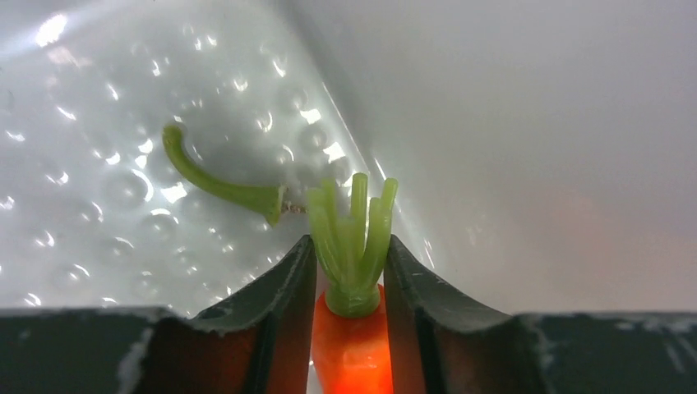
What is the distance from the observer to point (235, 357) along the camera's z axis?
48 millimetres

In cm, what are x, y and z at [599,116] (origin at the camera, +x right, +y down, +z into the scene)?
(14.4, -4.8, 20.6)

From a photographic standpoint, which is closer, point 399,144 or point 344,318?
point 344,318

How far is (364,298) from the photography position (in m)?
0.130

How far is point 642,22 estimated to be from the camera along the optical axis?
0.198m

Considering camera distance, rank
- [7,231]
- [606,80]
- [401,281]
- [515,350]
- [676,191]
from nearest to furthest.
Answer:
[515,350], [401,281], [7,231], [606,80], [676,191]

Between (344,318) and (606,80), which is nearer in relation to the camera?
(344,318)

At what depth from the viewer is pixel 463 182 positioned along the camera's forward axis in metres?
0.186

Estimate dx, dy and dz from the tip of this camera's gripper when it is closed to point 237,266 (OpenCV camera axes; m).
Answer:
(-0.049, 0.012, 0.007)

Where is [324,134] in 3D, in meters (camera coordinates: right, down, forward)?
(-0.013, -0.027, 0.150)

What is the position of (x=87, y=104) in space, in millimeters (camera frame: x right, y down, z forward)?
(-93, -33, 122)

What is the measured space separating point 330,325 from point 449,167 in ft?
0.321

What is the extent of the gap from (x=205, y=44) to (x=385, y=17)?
0.073m

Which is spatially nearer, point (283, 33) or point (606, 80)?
point (283, 33)

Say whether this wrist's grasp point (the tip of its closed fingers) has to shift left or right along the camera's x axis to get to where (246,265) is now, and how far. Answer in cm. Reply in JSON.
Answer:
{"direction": "left", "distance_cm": 4.6}

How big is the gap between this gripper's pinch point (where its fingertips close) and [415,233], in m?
0.049

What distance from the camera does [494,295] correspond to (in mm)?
217

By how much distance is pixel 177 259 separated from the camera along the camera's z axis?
0.147 meters

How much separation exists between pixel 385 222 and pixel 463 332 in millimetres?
92

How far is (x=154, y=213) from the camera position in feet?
0.456

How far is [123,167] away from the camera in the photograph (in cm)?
13.1

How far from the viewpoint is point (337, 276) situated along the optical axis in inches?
5.07

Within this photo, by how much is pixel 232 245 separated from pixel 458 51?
0.135 meters

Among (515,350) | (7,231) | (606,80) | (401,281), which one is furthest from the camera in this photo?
(606,80)

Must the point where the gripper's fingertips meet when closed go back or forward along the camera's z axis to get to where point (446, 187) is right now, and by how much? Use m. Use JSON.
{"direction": "forward", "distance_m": 0.034}

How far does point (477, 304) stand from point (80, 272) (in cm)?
14.5

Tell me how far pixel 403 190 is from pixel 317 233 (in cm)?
6.0
